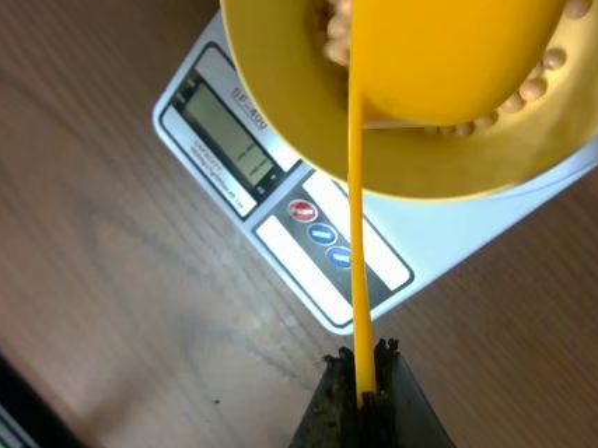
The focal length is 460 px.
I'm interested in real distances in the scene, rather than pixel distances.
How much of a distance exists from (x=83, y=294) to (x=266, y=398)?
0.141 m

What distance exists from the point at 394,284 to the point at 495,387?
0.081 metres

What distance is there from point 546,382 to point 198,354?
0.203 metres

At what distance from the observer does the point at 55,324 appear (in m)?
0.338

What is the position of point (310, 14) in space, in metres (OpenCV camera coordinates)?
(0.004, -0.071, 0.155)

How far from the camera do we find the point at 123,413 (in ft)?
1.105

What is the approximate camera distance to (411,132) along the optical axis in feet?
0.520

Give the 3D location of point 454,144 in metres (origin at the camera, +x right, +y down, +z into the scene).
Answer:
(0.053, -0.027, 0.150)

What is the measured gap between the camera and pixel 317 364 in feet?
0.855

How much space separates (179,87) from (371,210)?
0.357ft

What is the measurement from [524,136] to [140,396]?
0.983 feet

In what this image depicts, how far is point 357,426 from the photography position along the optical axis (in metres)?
0.071

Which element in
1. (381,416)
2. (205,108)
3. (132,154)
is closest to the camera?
(381,416)

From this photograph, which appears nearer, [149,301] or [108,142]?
[108,142]

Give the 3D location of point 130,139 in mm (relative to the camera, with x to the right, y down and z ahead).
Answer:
(-93, -48, 268)

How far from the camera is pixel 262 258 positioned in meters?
0.256

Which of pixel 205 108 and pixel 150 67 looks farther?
pixel 150 67

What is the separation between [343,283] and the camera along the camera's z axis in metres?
0.219

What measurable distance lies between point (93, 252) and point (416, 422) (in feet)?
0.923

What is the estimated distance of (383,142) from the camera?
153 millimetres

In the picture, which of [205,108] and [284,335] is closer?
[205,108]

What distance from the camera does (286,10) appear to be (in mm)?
150

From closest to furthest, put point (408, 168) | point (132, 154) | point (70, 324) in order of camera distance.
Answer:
point (408, 168), point (132, 154), point (70, 324)
